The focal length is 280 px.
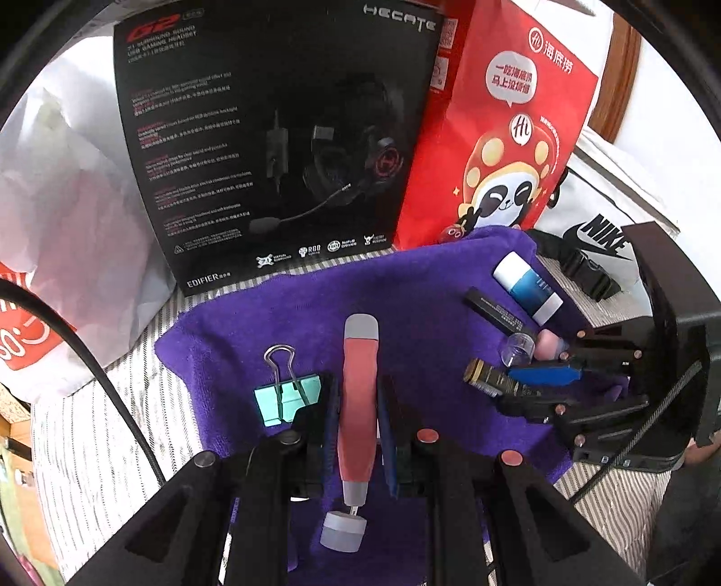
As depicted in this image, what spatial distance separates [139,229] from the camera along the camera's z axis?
0.488 ft

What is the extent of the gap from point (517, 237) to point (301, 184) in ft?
0.75

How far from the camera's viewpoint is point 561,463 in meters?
0.14

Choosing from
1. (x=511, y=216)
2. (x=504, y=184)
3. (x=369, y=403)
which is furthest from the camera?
(x=511, y=216)

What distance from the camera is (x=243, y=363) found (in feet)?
0.57

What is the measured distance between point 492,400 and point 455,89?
234 millimetres

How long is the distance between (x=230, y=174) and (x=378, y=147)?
0.11m

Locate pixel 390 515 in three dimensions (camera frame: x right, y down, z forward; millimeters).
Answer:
(21, 124, 135)

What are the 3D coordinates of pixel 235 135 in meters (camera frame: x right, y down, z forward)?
(-0.074, -0.108, 0.131)

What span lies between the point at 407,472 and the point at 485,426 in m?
0.14

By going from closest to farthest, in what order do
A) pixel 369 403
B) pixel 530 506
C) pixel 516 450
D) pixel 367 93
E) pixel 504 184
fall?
1. pixel 530 506
2. pixel 369 403
3. pixel 367 93
4. pixel 516 450
5. pixel 504 184

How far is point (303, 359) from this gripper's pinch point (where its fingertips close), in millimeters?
71

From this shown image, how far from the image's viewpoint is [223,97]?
10.8 cm

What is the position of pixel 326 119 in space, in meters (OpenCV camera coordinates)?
(-0.020, -0.125, 0.147)

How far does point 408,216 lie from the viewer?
9.56 inches

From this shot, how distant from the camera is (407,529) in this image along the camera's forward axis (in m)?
0.13

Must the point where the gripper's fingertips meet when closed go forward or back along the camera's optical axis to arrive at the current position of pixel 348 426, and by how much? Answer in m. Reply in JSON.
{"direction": "back", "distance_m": 0.022}

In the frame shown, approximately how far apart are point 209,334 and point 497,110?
281mm

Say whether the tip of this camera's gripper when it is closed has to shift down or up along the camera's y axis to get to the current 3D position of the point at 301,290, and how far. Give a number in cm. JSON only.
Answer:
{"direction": "up", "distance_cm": 5.1}

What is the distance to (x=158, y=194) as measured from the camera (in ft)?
0.44

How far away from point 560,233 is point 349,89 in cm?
35.1

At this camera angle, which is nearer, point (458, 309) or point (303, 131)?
point (303, 131)

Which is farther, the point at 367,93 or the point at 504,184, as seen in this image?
the point at 504,184

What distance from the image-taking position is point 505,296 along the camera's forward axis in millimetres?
253

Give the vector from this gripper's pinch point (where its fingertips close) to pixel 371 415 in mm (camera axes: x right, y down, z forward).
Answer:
(7, 9, -19)

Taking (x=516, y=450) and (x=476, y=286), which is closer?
(x=516, y=450)

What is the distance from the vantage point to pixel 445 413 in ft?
0.59
